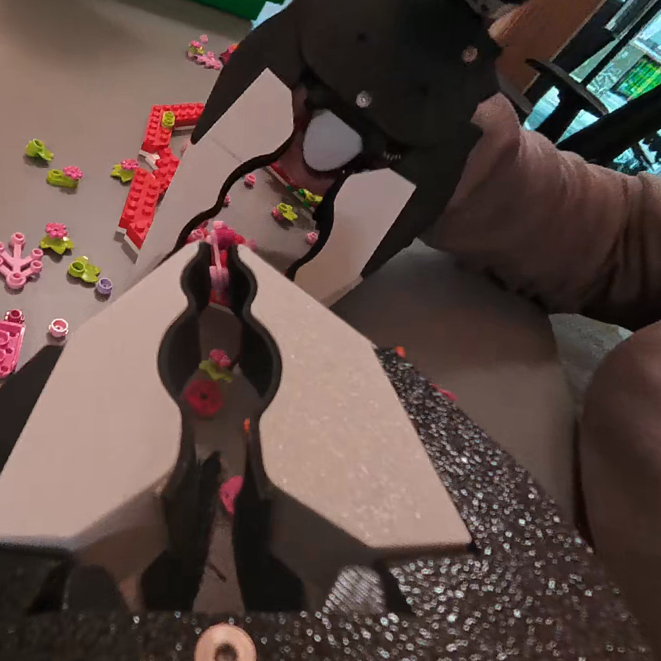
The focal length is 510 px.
In camera coordinates, point (509, 68) has a depth of 1641 mm.
The distance from the camera to point (216, 374) is 222 mm.
The camera's distance to point (272, 82) comes out to 191 mm.
